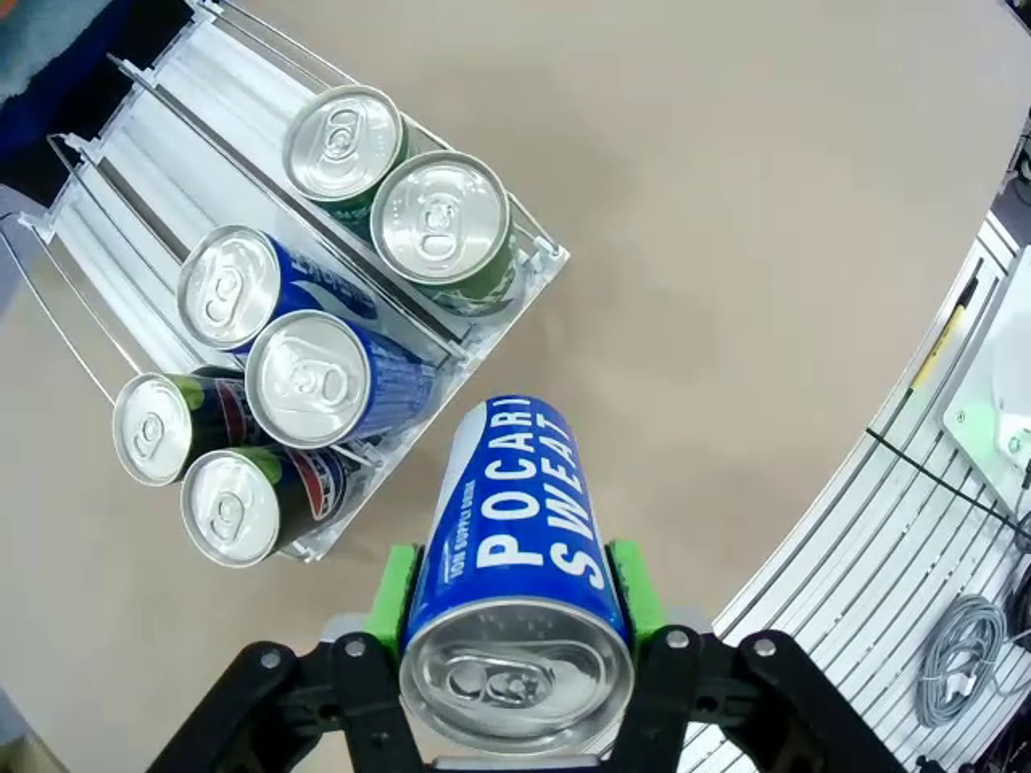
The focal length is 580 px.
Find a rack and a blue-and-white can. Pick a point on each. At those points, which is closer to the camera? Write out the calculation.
Rack: pixel (184, 161), depth ≈ 35.6 cm
Blue-and-white can: pixel (517, 667), depth ≈ 10.7 cm
Compare the depths: 10.7 < 35.6
Answer: blue-and-white can
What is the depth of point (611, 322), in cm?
34.3
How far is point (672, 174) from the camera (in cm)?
34.0
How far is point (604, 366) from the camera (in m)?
0.343
